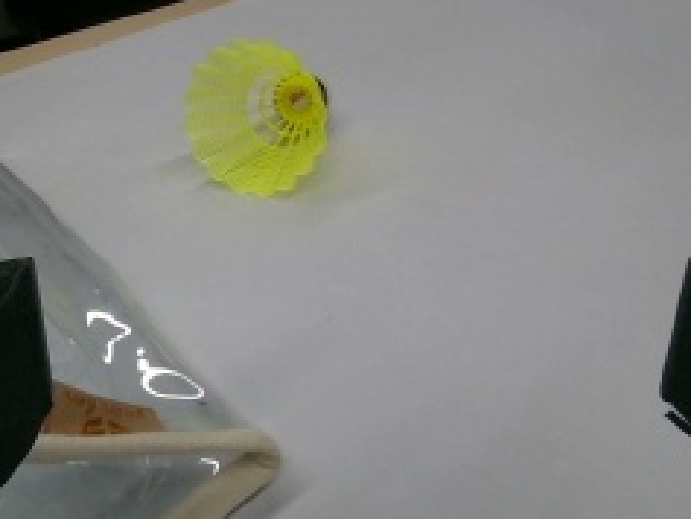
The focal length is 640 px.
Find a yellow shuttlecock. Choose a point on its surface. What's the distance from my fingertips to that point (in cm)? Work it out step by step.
Where the fingertips would meet: at (368, 288), depth ≈ 11.2 cm
Yellow shuttlecock: at (255, 100), depth ≈ 28.2 cm
Ahead = object depth - fingertip depth = 28.2 - 11.2 = 17.0 cm
Right of the fingertips ≈ -3.5 cm
Down from the fingertips ≈ -8.1 cm
Distance = √(ahead² + right² + down²) = √(17.0² + (-3.5)² + (-8.1)²) = 19.2 cm
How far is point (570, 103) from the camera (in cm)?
33.9
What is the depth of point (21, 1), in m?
1.20
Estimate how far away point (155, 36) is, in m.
0.43
